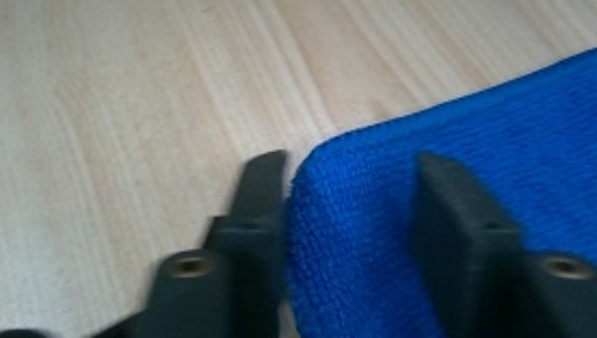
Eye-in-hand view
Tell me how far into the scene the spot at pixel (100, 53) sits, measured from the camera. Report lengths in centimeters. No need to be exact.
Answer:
That's 14 cm.
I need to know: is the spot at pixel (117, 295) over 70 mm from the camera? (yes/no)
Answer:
yes
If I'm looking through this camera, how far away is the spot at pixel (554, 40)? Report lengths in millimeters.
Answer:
Its depth is about 137 mm.
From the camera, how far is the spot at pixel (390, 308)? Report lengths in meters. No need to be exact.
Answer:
Roughly 0.09 m from the viewpoint.
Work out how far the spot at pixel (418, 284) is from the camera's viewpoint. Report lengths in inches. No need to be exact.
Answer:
Approximately 4 in.
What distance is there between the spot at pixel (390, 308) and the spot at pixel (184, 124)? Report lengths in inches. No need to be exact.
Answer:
Around 3 in.
